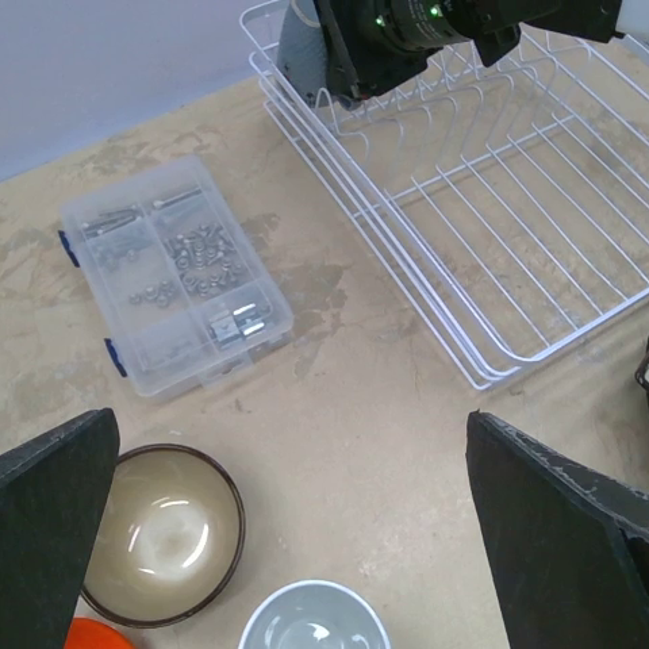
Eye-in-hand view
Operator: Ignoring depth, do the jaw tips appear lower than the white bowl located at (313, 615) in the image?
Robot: no
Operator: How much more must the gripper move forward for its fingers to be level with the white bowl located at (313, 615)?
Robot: approximately 2.0 centimetres
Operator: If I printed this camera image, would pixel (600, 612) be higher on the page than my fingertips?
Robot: no
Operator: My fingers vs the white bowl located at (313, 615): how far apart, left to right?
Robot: right: 0.4 centimetres
